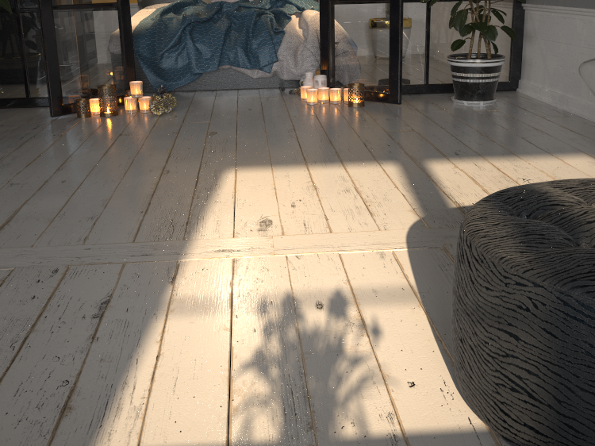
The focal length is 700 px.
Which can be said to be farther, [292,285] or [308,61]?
[308,61]

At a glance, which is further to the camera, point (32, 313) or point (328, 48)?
point (328, 48)

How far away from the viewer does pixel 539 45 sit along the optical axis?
178 inches

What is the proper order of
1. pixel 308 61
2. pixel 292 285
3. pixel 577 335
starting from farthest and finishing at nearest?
pixel 308 61 > pixel 292 285 > pixel 577 335

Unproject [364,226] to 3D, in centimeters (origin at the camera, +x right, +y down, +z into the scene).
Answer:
(22, 1, 231)

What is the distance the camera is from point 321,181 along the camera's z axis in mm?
2829

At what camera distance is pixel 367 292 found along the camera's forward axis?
1.84 meters

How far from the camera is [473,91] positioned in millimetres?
4340

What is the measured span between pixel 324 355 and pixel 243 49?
3.84 meters

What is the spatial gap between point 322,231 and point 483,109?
235cm

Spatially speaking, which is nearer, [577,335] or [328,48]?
[577,335]

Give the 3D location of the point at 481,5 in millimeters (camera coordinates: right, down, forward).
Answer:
(1163, -1372, 4346)

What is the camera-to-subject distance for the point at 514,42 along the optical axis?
187 inches

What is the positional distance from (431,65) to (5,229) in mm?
3272

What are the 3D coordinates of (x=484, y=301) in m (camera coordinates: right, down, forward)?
(0.31, 0.13, 1.20)

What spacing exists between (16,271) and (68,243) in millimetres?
239

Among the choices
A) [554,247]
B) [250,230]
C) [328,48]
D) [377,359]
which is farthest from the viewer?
[328,48]

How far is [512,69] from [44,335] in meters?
4.01

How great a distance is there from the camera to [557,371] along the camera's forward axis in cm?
108

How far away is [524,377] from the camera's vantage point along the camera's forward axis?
1.14 metres

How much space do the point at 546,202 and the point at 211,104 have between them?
3.48 metres

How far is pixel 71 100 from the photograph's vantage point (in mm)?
4321

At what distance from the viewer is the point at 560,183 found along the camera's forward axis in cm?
156
